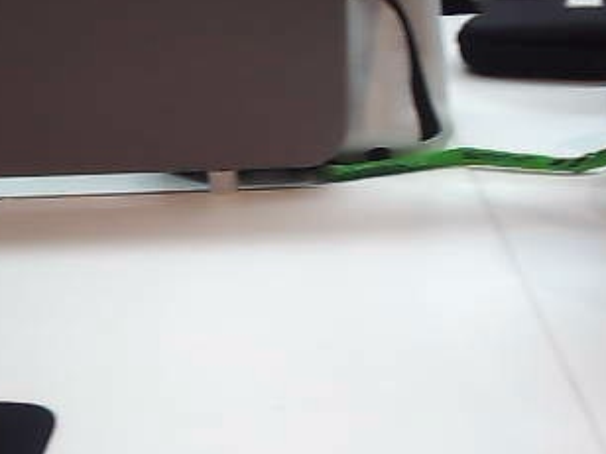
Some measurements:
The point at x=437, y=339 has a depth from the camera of 49.3 cm.
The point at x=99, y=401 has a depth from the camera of 44.3 cm.
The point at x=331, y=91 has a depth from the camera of 68.6 cm.
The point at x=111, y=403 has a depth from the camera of 44.1 cm.
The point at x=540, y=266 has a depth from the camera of 57.5 cm.
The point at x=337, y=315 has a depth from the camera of 52.3 cm.
